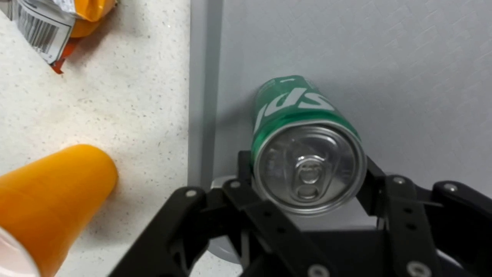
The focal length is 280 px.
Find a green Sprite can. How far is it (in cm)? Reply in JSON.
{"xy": [309, 162], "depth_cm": 13.4}
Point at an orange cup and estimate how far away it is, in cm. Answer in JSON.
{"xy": [55, 191], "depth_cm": 19.4}
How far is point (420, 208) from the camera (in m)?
0.098
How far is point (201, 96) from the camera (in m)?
0.234
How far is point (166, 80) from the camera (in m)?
0.233
